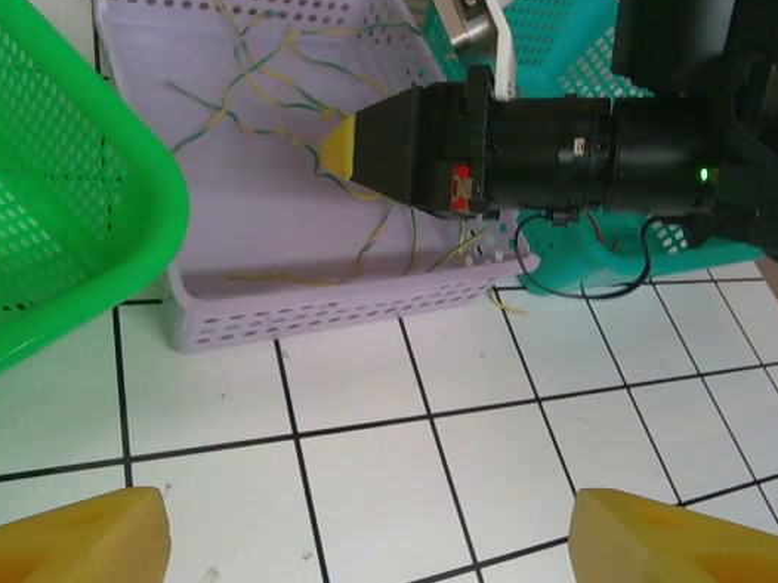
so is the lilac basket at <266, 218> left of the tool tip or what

Yes

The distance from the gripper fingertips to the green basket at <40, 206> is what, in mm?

358

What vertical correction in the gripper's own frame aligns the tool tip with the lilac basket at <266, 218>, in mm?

down 67

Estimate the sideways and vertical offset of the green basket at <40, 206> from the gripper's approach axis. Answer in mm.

left 207, then down 38

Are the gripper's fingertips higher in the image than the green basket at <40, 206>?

No

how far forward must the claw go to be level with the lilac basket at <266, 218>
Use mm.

353

